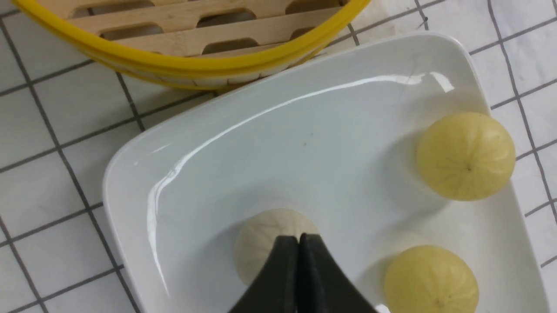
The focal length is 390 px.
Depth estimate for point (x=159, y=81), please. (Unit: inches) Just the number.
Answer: 8.5
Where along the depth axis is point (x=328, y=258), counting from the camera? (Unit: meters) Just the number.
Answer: 0.099
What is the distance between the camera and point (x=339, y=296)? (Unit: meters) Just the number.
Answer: 0.081
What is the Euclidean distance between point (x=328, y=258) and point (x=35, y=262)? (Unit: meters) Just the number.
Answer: 0.207
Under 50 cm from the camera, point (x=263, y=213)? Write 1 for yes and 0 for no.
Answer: 1
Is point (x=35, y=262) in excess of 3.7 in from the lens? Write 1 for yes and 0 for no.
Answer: 1
